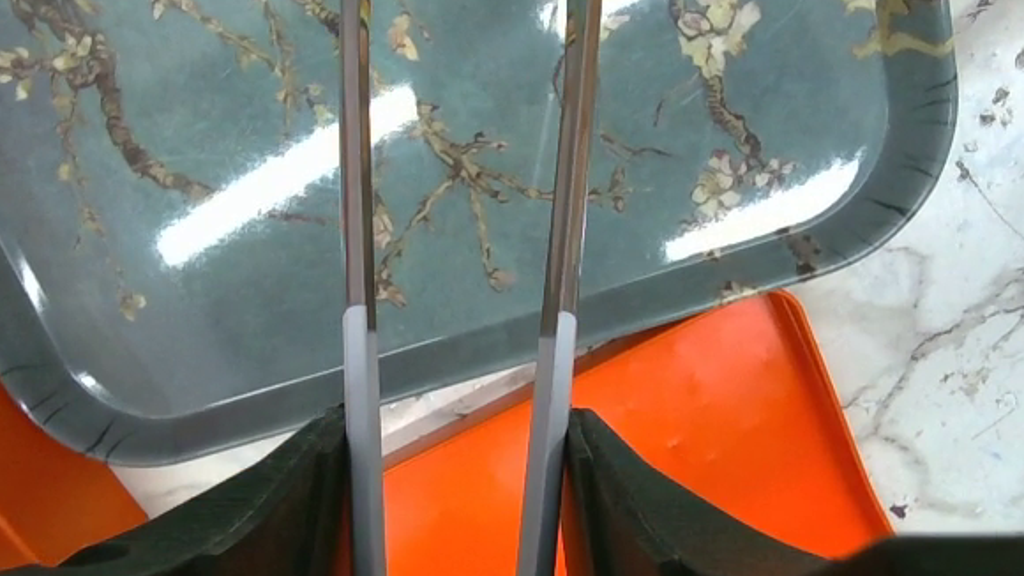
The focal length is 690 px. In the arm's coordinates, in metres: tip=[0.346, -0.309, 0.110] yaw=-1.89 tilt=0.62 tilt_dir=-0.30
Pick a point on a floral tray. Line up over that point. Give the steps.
Floral tray: pixel (131, 69)
Going straight down, the gripper lands at: (476, 329)
Offset right in the picture ≈ -0.103 m
Offset up in the picture ≈ 0.083 m
Picture right, in the arm's axes = (cos(yaw), sin(yaw)) = (cos(-1.89), sin(-1.89)) = (-0.314, -0.949)
Picture up, in the arm's axes = (-sin(yaw), cos(yaw)) = (0.949, -0.314)
Move = offset right * picture right + offset up * picture up = -0.103 * (-0.314, -0.949) + 0.083 * (0.949, -0.314) = (0.111, 0.072) m
New position = tip + move = (0.346, -0.309) + (0.111, 0.072) = (0.457, -0.237) m
Distance to move = sqrt(0.111^2 + 0.072^2) = 0.132 m
Lined up to begin with (within 0.02 m)? 0.132 >= 0.02, so no
